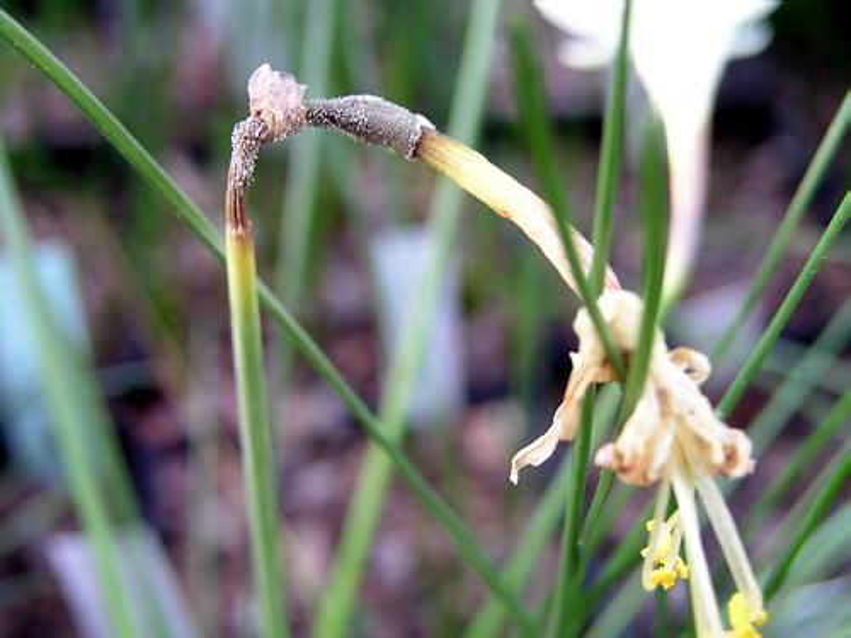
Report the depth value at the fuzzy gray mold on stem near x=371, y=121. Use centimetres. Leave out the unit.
20.4
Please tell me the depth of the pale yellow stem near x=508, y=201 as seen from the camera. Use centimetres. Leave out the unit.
19.8
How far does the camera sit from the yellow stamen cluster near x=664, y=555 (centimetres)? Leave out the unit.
19.7
